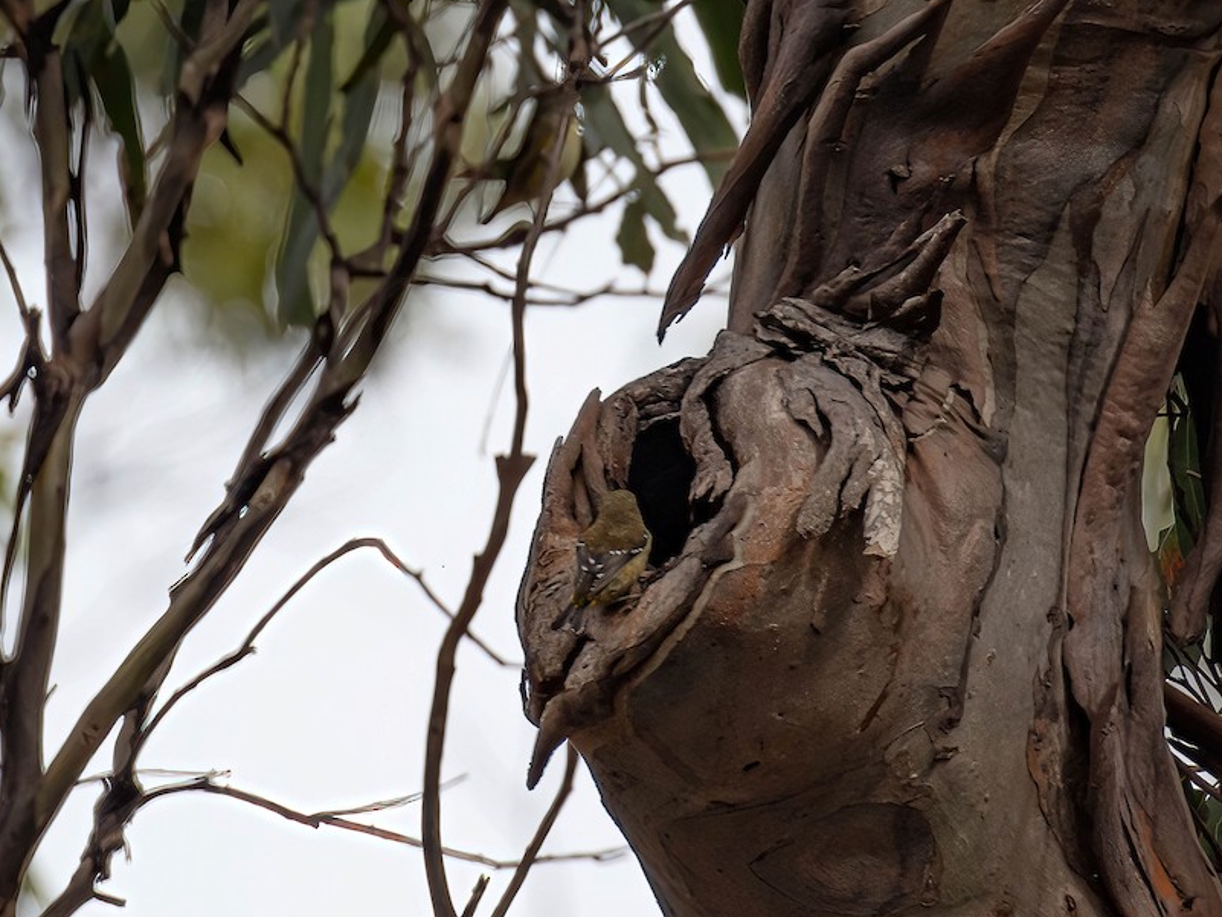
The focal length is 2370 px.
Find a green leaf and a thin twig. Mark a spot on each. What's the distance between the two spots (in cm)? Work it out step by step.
Green leaf: at (121, 118), depth ≈ 160.9 cm
Thin twig: at (293, 594), depth ≈ 133.4 cm
Difference in the image plane ≈ 35.7 cm
Depth difference = 160.9 - 133.4 = 27.5 cm
Total distance = √(difference in the image plane² + depth difference²) = √(35.7² + 27.5²) = 45.1 cm
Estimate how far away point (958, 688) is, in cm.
133.9
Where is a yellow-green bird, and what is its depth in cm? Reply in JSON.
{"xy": [607, 557], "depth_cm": 127.1}
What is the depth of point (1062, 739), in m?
1.406
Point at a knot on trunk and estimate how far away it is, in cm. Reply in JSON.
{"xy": [720, 498], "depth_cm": 128.0}
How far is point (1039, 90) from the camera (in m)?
1.540
